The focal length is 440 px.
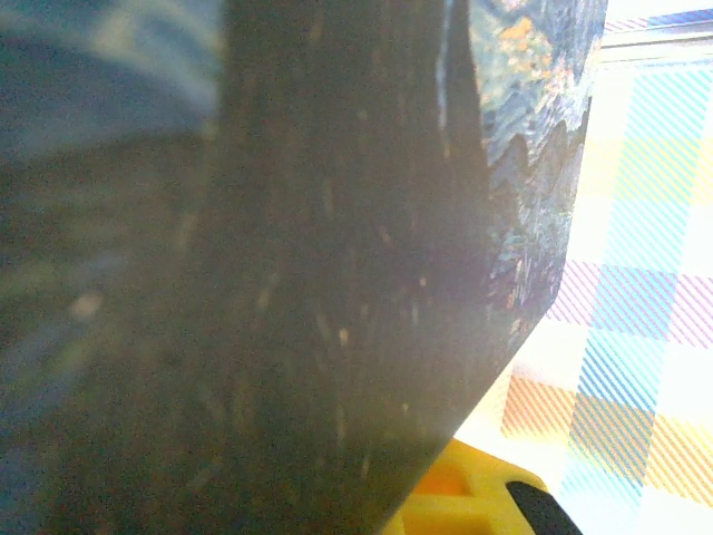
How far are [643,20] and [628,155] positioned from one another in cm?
16.6

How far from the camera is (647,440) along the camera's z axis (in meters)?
0.53

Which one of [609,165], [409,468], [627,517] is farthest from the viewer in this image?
[609,165]

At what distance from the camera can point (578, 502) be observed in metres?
0.56

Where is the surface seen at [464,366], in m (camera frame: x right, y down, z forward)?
(0.021, 0.018, 0.079)

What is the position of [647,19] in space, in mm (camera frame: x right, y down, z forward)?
(377, -316, 549)

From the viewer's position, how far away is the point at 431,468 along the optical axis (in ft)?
0.22

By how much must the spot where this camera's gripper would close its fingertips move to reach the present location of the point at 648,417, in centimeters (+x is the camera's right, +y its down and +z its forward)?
(36.9, 14.9, 44.3)

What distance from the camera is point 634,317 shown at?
55.7 centimetres

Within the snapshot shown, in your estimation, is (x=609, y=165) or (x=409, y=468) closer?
(x=409, y=468)

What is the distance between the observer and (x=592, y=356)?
0.57 metres

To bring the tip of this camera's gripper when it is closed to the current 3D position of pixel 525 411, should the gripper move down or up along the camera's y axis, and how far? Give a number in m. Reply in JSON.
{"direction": "down", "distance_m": 0.163}

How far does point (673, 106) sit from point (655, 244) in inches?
7.30

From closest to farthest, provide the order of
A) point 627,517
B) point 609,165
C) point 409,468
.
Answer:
1. point 409,468
2. point 627,517
3. point 609,165

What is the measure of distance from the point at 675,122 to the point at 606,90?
0.320 feet

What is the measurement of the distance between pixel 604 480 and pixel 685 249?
309mm

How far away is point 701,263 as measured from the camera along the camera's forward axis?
53.2 cm

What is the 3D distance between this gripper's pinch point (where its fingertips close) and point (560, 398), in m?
0.58

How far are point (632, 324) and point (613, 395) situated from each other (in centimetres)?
9.3

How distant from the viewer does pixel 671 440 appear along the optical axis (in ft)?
1.71

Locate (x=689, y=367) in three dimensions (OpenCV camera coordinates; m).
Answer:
(0.411, 0.119, 0.524)

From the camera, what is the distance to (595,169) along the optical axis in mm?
603

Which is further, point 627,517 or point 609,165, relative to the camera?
point 609,165

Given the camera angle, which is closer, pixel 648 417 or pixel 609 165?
pixel 648 417

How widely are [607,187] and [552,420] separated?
12.82 inches

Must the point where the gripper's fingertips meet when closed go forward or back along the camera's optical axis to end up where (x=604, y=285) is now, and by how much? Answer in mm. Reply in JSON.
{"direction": "forward", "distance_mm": 486}

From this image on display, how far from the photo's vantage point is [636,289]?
0.56 metres
